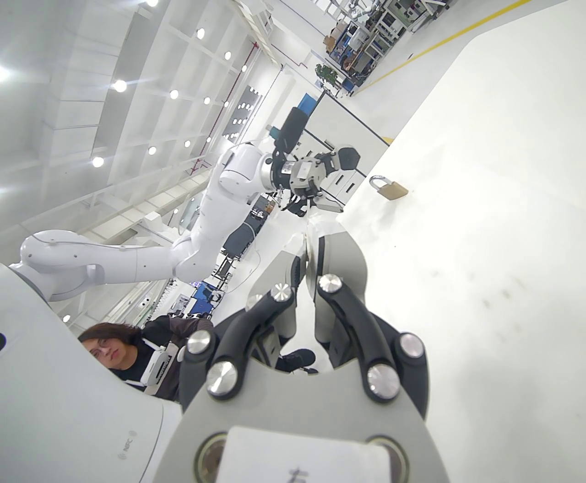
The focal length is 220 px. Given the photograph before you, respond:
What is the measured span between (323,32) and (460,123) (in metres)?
6.609

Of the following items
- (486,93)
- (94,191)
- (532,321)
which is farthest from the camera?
(94,191)

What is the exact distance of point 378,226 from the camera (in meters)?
0.398

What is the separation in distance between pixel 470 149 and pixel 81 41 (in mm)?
4063

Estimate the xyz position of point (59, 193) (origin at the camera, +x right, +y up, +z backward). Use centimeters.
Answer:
(-381.6, 66.5, -330.1)

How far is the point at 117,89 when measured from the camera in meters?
3.128

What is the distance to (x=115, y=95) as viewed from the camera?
125.04 inches

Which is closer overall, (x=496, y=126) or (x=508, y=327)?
(x=508, y=327)

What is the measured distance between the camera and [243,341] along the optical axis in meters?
0.069

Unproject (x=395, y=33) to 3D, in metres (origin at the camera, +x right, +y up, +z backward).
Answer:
(2.197, 4.337, -4.462)

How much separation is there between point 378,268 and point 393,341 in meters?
0.281

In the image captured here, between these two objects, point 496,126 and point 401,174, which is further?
point 401,174

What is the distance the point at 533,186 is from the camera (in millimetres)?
188

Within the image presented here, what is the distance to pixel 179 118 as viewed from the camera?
491.2cm

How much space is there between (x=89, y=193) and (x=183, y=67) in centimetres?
300.0

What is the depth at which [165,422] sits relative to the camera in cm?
35.5

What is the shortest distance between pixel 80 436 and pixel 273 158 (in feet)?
1.704

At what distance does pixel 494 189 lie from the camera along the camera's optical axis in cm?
22.6

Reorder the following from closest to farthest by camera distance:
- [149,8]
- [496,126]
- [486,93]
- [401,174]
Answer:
[496,126] → [486,93] → [401,174] → [149,8]

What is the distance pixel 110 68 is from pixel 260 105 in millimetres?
3765

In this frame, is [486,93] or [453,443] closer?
[453,443]

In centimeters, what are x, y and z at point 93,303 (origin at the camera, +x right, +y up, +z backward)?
(-461.2, -161.1, -477.3)

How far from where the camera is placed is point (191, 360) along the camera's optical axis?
67 millimetres
